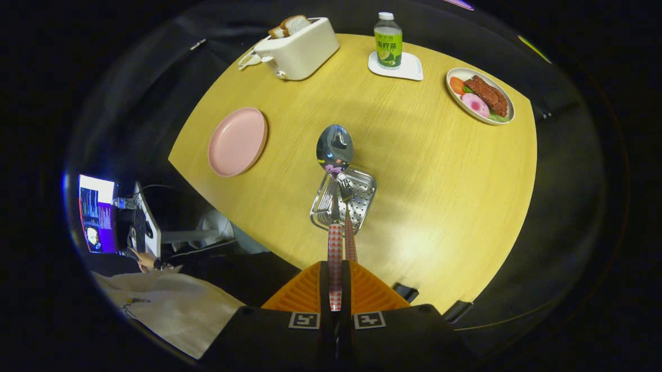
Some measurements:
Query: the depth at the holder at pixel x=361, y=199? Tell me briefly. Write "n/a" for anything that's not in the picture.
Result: That's 32.0 cm.
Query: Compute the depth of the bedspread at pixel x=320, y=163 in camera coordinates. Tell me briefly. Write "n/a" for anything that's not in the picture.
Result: n/a
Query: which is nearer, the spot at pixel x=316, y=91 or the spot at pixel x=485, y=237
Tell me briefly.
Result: The spot at pixel x=485, y=237 is closer to the camera.
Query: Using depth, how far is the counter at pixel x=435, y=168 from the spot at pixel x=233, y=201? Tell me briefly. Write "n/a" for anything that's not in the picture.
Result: Around 46.0 cm.
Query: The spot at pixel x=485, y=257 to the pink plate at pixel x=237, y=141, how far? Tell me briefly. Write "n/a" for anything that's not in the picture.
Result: Close to 66.5 cm.
